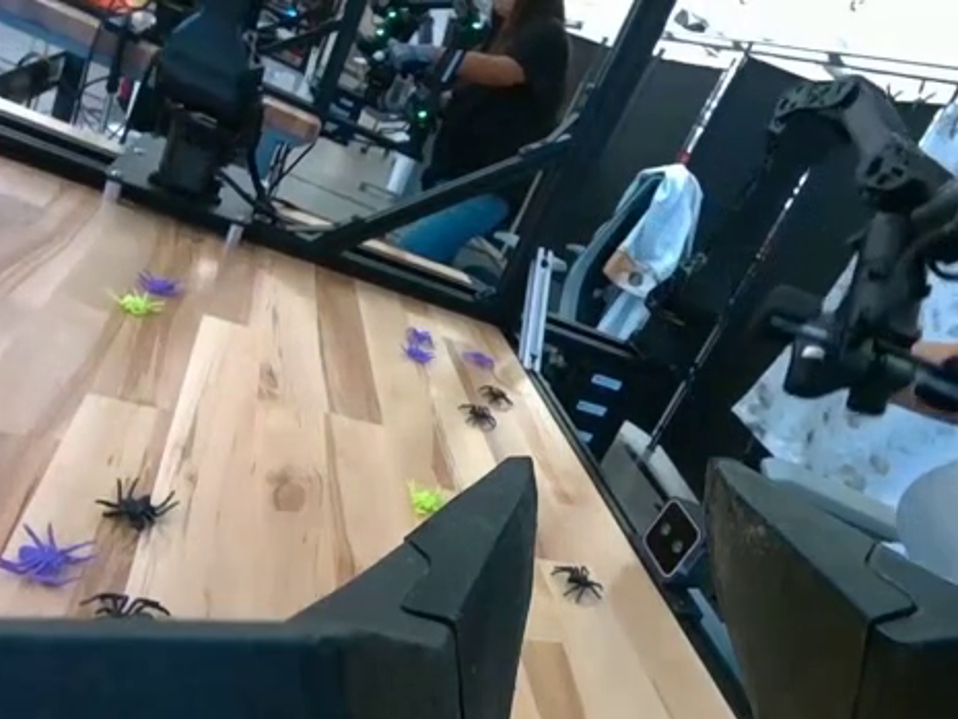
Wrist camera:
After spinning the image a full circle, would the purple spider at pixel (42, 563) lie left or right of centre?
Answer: left
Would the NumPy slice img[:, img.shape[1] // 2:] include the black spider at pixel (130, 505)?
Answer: no
